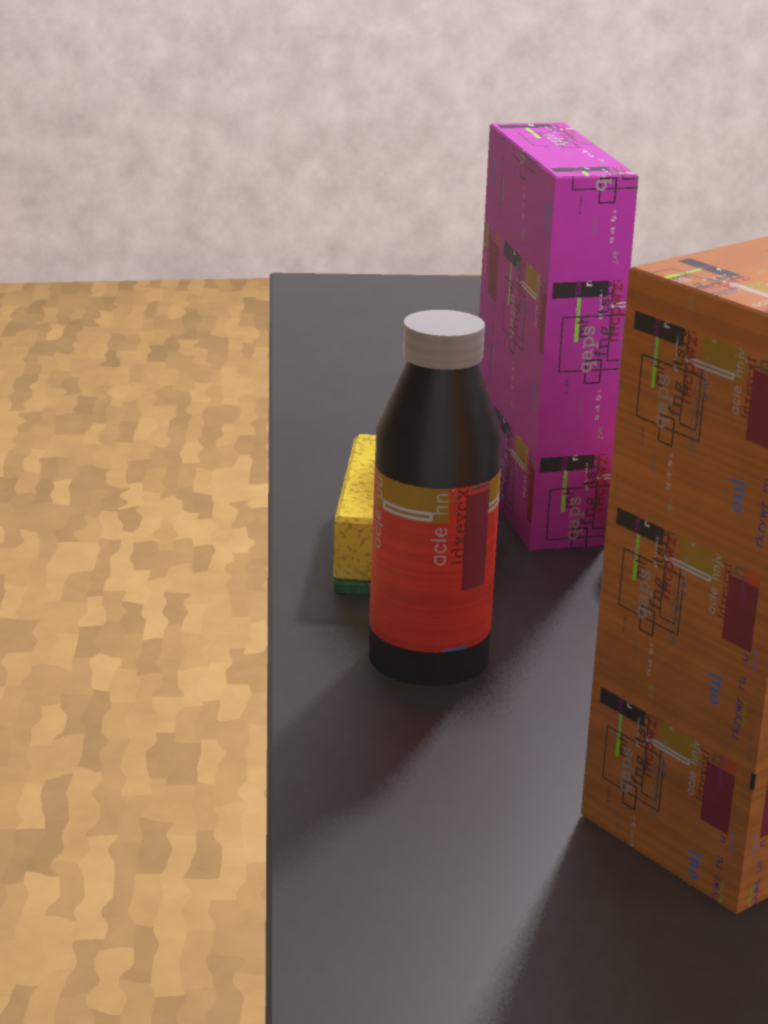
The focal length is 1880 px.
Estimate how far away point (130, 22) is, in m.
3.315
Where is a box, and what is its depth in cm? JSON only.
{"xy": [555, 324], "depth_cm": 80.5}
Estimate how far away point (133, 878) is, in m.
1.794
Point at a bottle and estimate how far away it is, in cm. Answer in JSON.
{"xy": [435, 507], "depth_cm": 70.2}
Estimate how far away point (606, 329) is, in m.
0.811
